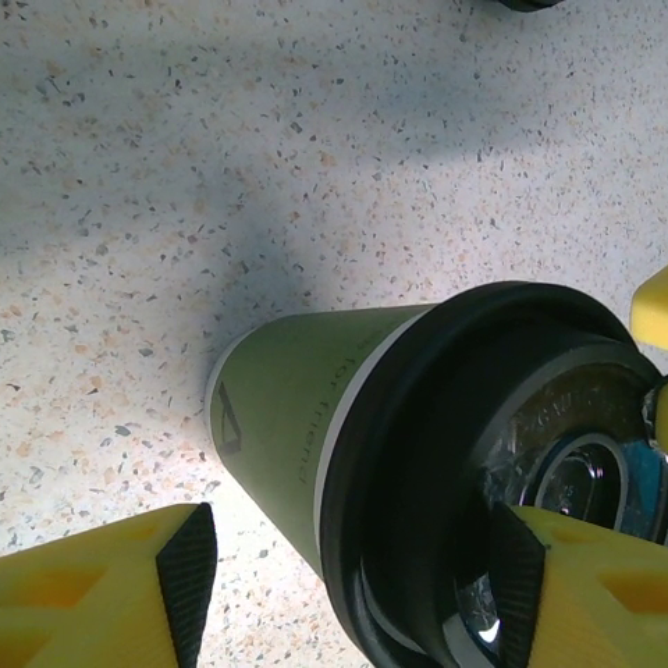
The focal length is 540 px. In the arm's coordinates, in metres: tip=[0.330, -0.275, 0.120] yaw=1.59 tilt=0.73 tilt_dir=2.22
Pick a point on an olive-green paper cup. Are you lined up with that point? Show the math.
Olive-green paper cup: pixel (295, 419)
Where the gripper would land if it went straight down: (351, 532)
Gap right in the picture ≈ 0.003 m
Gap up in the picture ≈ 0.014 m
Picture right, in the arm's axes = (cos(yaw), sin(yaw)) = (cos(1.59), sin(1.59)) = (-0.019, 1.000)
Picture up, in the arm's axes = (-sin(yaw), cos(yaw)) = (-1.000, -0.019)
Move = gap right * picture right + gap up * picture up = 0.003 * (-0.019, 1.000) + 0.014 * (-1.000, -0.019) = (-0.014, 0.003) m
Target = tip + move = (0.330, -0.275) + (-0.014, 0.003) = (0.316, -0.272) m
Length of the move = sqrt((-0.014)^2 + 0.003^2) = 0.014 m
Lined up (within 0.02 m)? 0.014 < 0.02, so yes
